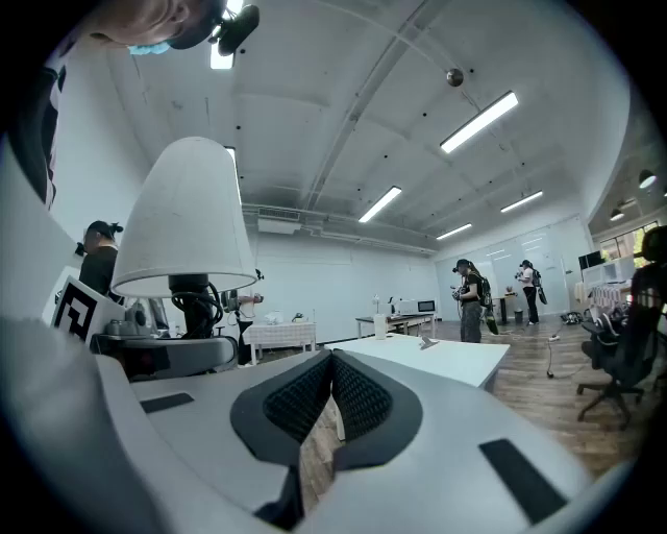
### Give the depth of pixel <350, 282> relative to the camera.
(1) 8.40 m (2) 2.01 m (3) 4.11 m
(3) 4.11 m

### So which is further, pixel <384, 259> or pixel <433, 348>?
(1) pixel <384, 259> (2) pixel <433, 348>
(1) pixel <384, 259>

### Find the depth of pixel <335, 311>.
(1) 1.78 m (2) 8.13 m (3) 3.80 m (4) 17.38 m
(3) 3.80 m

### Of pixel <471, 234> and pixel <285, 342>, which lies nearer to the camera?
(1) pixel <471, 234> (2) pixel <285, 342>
(2) pixel <285, 342>

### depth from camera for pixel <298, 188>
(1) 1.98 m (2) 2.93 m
(2) 2.93 m

